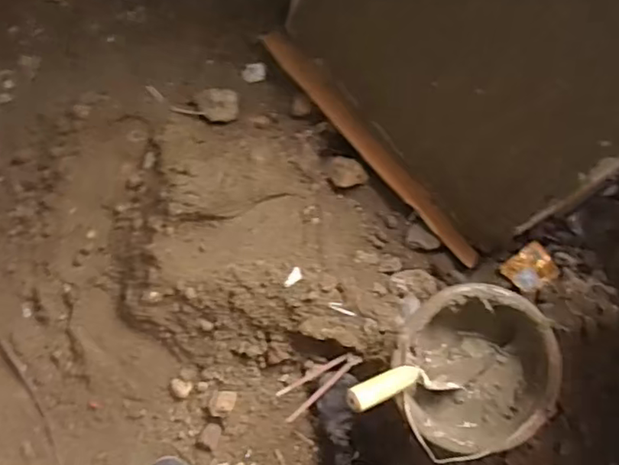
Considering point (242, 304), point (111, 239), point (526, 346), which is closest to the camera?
point (526, 346)

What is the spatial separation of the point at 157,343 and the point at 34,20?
27.70 inches

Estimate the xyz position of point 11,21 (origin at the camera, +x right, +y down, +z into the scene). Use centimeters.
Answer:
(-60.9, -43.0, 121.9)

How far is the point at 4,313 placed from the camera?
3.841ft

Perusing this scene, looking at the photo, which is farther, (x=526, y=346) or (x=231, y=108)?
(x=231, y=108)

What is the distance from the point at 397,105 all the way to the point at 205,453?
733mm

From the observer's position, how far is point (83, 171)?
1149mm

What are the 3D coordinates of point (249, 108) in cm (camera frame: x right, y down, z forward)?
(-11.7, -24.3, 116.6)

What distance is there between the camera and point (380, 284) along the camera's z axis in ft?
3.589

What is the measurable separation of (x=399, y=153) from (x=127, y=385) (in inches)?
26.55

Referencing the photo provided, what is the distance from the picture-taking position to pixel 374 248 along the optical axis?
1.110 metres

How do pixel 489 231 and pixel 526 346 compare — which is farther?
pixel 489 231

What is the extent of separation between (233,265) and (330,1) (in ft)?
1.599

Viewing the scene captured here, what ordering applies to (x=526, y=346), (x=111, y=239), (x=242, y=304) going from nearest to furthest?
1. (x=526, y=346)
2. (x=242, y=304)
3. (x=111, y=239)

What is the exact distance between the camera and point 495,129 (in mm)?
937

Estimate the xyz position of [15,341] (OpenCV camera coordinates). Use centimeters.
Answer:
(-57.4, 21.3, 116.5)

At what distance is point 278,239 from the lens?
1.074m

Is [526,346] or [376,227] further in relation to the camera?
[376,227]

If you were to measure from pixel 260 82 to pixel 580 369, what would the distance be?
0.812 meters

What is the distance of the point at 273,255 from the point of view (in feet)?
3.511

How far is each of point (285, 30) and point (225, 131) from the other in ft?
0.738

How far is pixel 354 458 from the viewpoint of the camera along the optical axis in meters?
1.030

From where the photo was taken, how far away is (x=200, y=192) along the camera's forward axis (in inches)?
40.39
